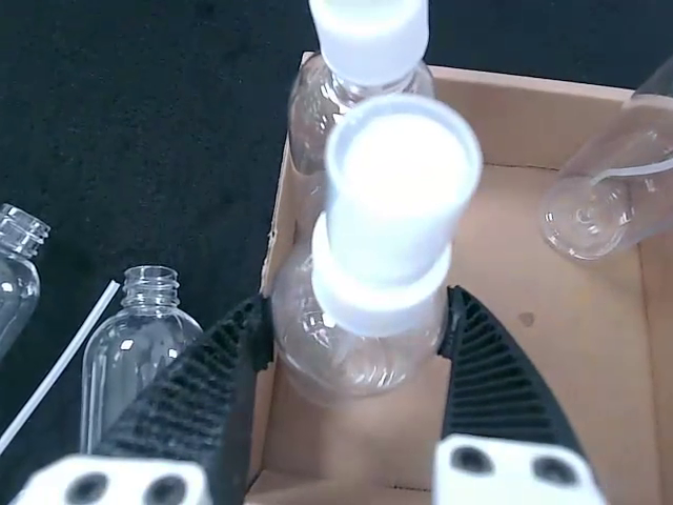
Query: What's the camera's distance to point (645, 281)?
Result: About 0.220 metres.
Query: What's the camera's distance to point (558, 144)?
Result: About 0.228 metres.
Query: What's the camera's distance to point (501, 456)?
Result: About 0.077 metres.
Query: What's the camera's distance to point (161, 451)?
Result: About 0.082 metres.
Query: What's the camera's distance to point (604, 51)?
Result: About 0.264 metres.
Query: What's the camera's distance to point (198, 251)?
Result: About 0.223 metres.
